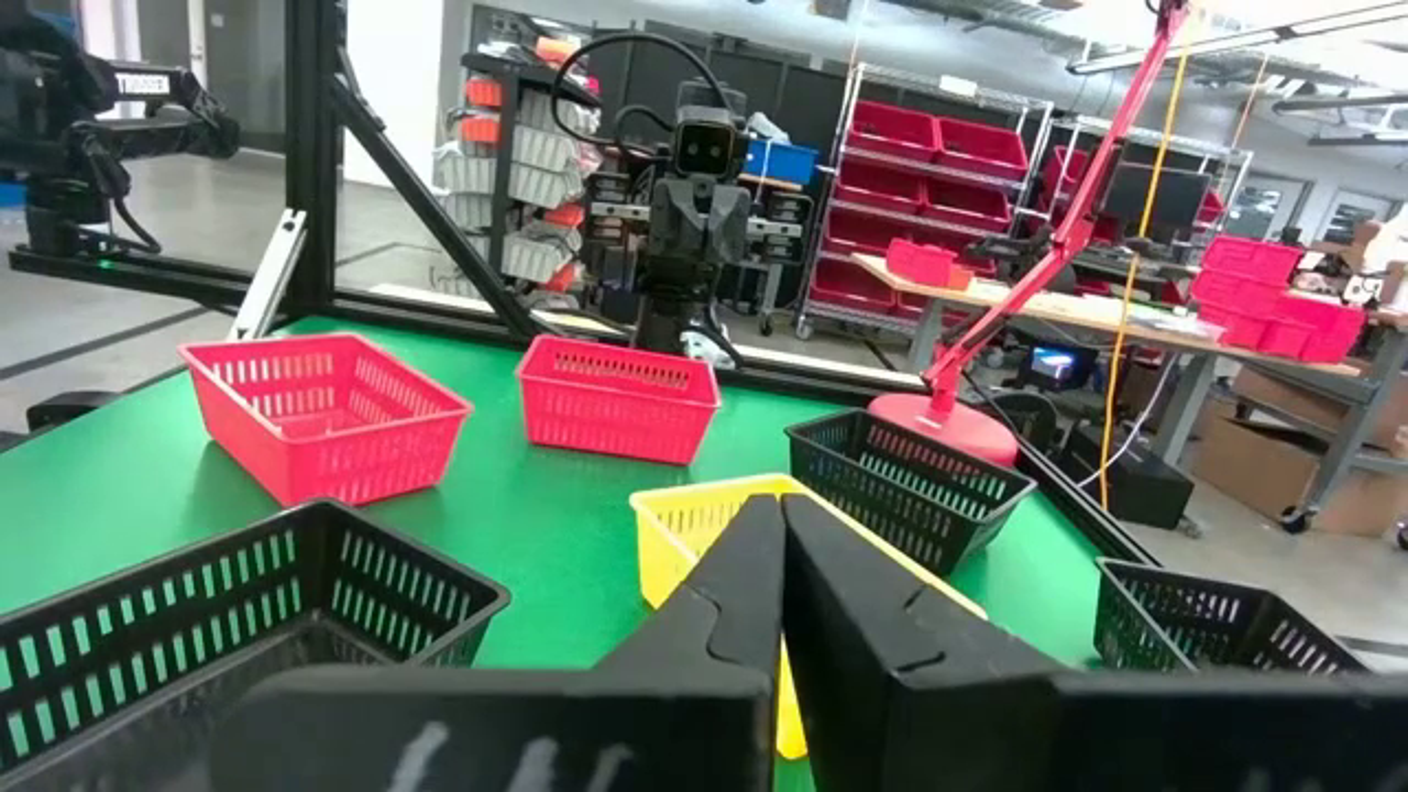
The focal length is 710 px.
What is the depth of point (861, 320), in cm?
416.6
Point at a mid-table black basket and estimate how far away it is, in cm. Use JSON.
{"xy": [1215, 636], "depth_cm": 40.6}
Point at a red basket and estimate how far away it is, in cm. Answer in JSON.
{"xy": [348, 458], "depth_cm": 38.5}
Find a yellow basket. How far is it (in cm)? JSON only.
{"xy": [672, 540], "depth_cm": 33.4}
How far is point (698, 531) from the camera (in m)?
0.392
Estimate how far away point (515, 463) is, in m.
0.492
